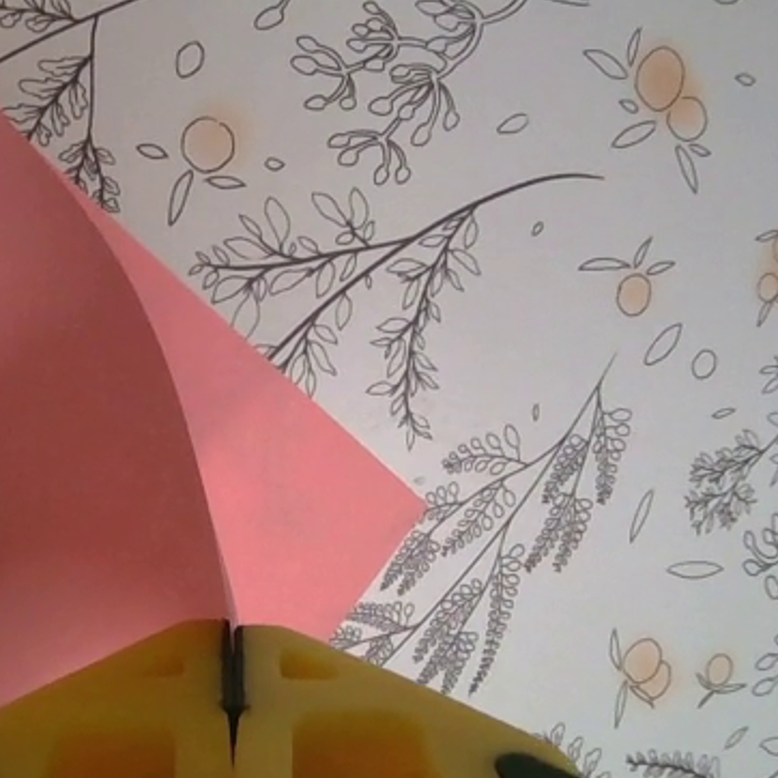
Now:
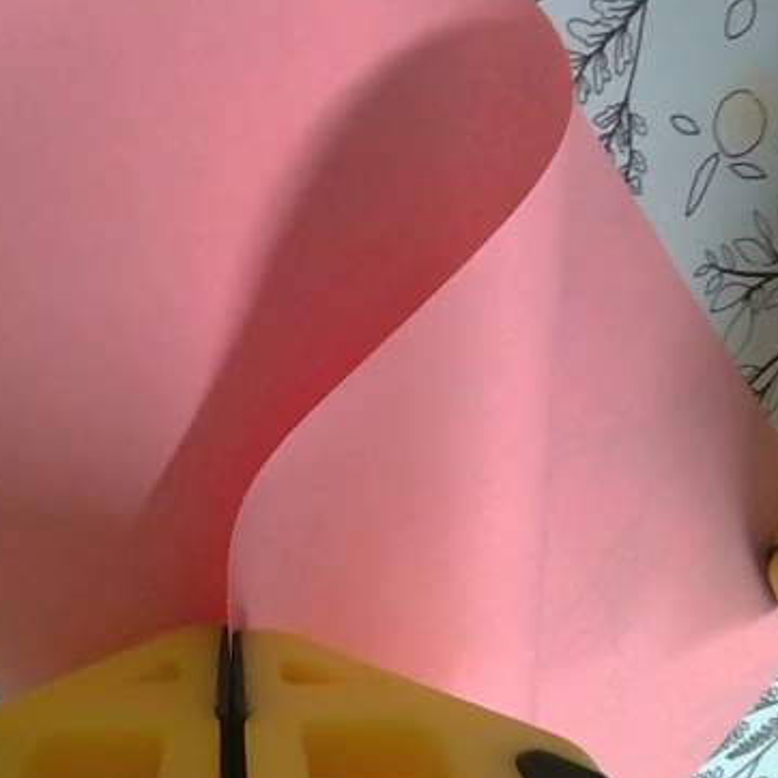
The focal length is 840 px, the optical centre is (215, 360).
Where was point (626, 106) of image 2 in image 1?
[89, 142]
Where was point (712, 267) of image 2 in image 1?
[205, 265]
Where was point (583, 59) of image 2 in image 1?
[39, 109]
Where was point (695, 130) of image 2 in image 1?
[163, 154]
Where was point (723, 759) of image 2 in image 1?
hidden
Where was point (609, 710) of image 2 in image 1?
hidden
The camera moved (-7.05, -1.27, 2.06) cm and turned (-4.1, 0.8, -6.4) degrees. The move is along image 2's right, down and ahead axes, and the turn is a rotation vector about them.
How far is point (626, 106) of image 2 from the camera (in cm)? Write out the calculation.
Same point in image 1: (89, 142)
Lens distortion: small
With the camera's turn undone = (89, 142) rotated by (4.1, -0.8, 6.4) degrees = (103, 62)
Parallax in x = 103 − 626 = -523 px
Pixels from centre = 103 − 215 = -112 px
Depth = (focal length × move right − pixels from centre × move ahead) / parallax = (840 × (-7.05) − (-112) × 2.06) / (-523) = (-5922 − (-230.72)) / (-523) = -5691.28 / (-523) = 10.9 cm
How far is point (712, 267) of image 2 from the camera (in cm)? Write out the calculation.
Same point in image 1: (205, 265)
Lens distortion: small
With the camera's turn undone = (205, 265) rotated by (4.1, -0.8, 6.4) degrees = (207, 202)
Parallax in x = 207 − 712 = -505 px
Pixels from centre = 207 − 215 = -8 px
Depth = (focal length × move right − pixels from centre × move ahead) / parallax = (840 × (-7.05) − (-8) × 2.06) / (-505) = (-5922 − (-16.48)) / (-505) = -5905.52 / (-505) = 11.7 cm
